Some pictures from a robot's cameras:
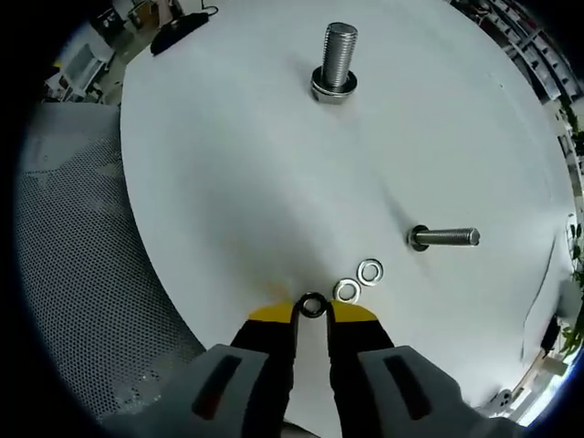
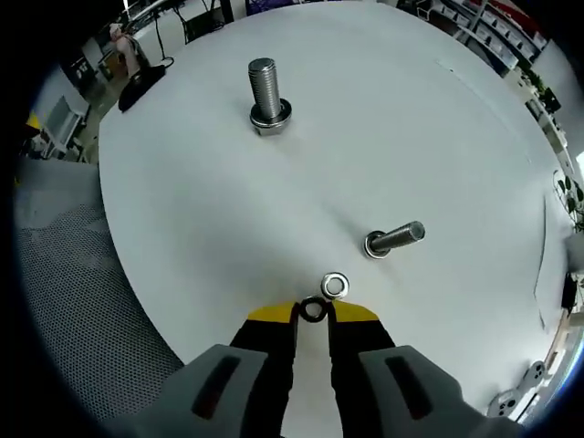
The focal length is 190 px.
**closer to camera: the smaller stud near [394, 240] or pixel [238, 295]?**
the smaller stud near [394, 240]

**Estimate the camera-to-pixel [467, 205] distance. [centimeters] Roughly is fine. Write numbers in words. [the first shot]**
thirteen centimetres

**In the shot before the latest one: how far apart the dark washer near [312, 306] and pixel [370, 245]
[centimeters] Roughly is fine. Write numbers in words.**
six centimetres

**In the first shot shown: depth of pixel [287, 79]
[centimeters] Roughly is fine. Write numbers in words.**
fourteen centimetres

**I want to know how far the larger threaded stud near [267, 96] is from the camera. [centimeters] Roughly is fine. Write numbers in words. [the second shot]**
twelve centimetres

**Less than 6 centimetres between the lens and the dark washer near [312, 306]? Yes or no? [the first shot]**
no

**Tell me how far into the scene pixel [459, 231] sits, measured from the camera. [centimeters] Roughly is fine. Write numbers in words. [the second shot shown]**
thirteen centimetres

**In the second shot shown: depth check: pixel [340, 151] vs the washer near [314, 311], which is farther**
pixel [340, 151]

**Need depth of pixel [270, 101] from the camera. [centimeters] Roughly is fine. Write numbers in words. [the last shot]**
twelve centimetres

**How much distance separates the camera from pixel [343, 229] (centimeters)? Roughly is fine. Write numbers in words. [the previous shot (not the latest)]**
thirteen centimetres

